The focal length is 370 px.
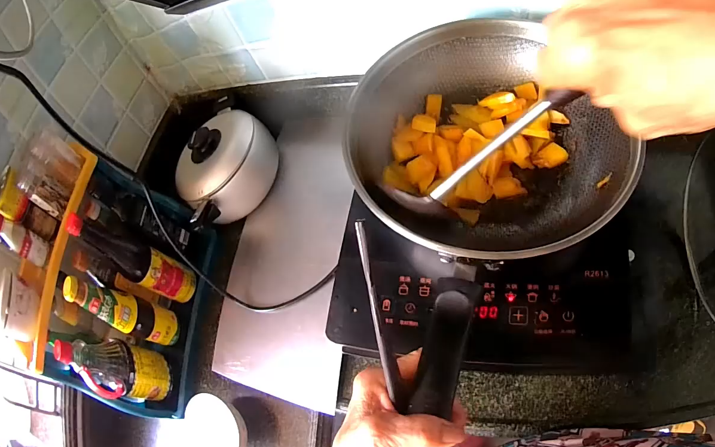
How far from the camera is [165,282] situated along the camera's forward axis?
1.893 ft

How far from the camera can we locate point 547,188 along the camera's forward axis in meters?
0.366

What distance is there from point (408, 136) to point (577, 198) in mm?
207

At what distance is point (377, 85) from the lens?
404 millimetres

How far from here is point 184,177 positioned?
0.638m

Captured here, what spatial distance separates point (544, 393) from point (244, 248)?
54.2 centimetres

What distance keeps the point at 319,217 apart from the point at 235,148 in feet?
0.638

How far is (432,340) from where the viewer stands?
0.242 metres

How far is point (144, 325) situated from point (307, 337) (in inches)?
11.71

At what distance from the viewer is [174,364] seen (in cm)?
59.0

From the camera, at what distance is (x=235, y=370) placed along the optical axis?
1.897 ft

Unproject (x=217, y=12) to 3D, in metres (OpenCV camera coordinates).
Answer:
(-0.278, -0.356, 0.549)

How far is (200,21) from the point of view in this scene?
57.5 cm

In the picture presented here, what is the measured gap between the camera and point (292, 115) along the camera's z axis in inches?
28.45

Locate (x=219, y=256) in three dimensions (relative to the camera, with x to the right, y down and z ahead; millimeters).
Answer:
(-266, 67, 666)

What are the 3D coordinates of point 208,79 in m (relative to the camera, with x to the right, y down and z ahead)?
(-0.352, -0.299, 0.731)
